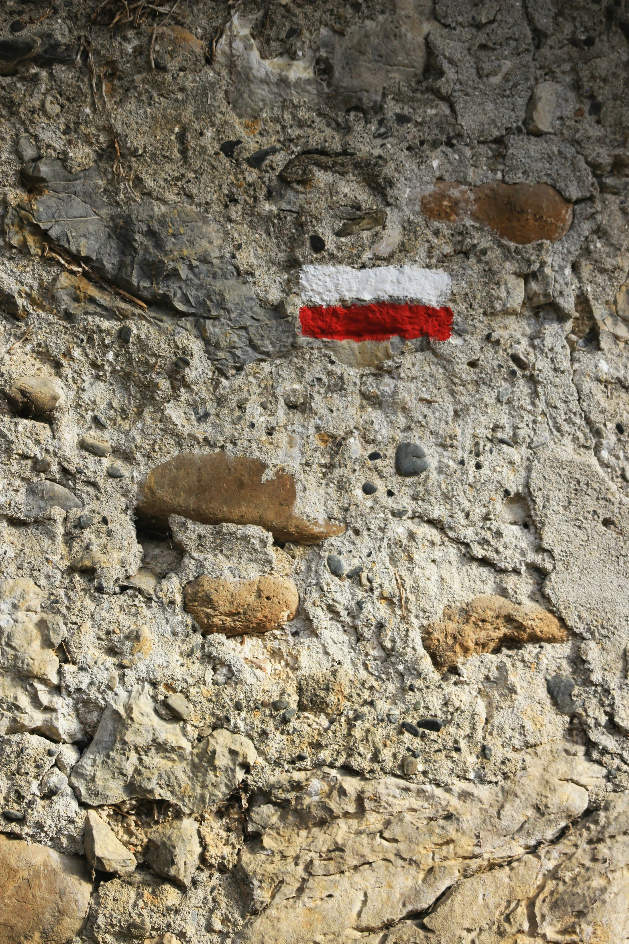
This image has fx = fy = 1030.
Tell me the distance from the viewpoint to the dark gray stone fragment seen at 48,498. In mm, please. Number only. 666
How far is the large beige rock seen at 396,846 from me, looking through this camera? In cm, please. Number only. 64.7
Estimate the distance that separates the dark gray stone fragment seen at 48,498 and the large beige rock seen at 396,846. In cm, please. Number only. 31.2
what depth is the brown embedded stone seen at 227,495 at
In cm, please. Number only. 68.6
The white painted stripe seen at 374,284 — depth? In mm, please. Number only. 721
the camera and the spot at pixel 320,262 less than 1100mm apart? Yes.
